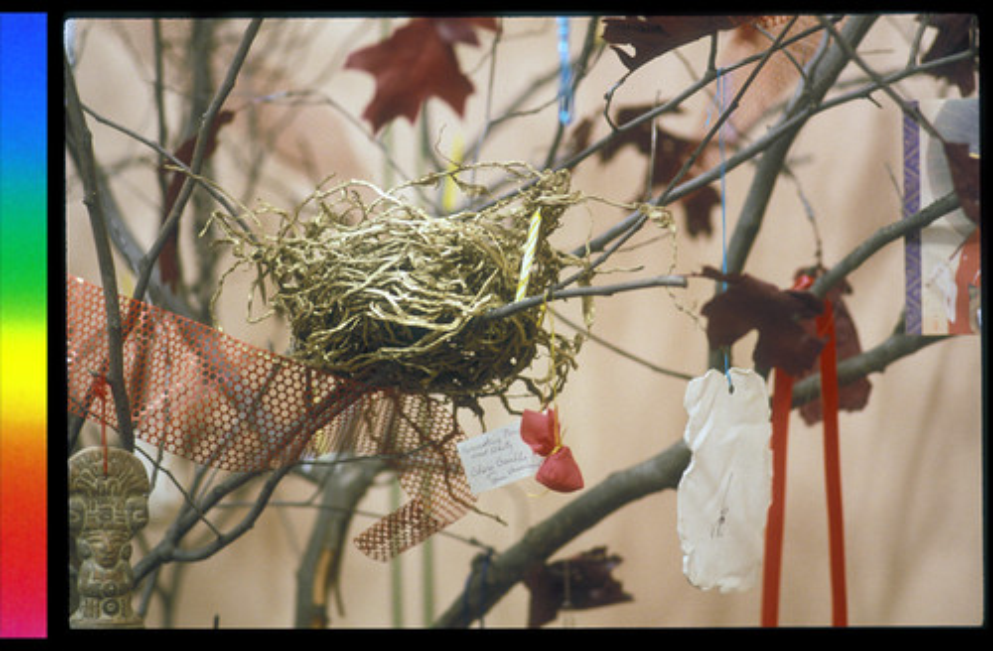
[request] Compute the real length of the paper note @ (944, 235). (in mm)
[reply] roughly 114 millimeters
[request] Whats the length of the red hanging ornament
(in mm)
[reply] roughly 40 millimeters
[request] How wide is the mesh ribbon @ (265, 411), for grasping purposes, in mm?
[reply] roughly 54 millimeters
[request] In the real world, how wide is the carved stone figure, in mm?
[reply] roughly 34 millimeters
